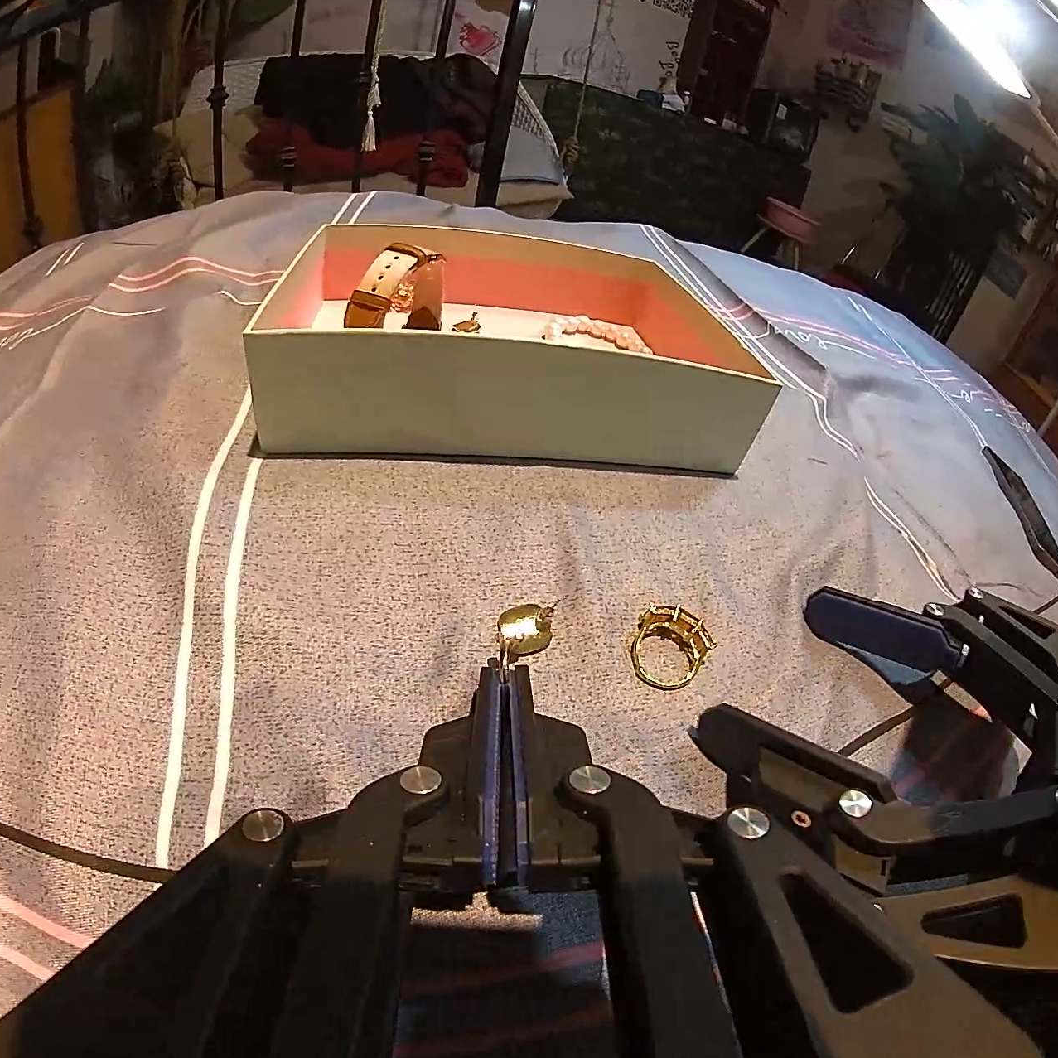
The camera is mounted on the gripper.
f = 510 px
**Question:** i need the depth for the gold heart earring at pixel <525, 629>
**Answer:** 13.8 centimeters.

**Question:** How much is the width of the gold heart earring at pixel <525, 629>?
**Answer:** 1.5 centimeters.

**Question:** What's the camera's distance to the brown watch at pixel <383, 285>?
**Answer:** 17.4 centimeters.

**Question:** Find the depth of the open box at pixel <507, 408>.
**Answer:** 17.0 centimeters.

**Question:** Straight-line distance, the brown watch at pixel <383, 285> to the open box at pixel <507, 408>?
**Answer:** 7.2 centimeters.

